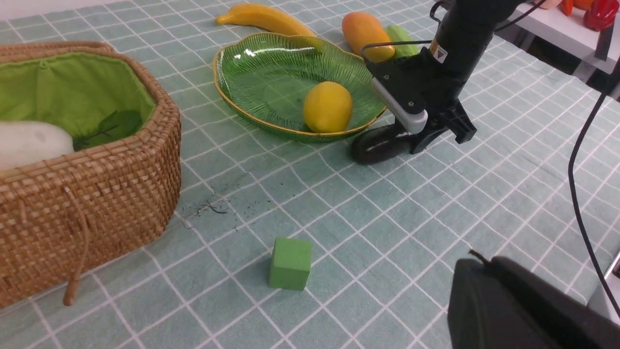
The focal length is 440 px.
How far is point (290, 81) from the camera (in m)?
0.68
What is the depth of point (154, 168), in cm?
36.1
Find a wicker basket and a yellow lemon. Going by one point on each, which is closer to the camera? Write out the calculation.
Wicker basket: pixel (89, 200), depth ≈ 34.0 cm
Yellow lemon: pixel (328, 102), depth ≈ 55.3 cm
Depths: 34.0 < 55.3
Closer to the camera: wicker basket
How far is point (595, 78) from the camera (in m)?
1.11
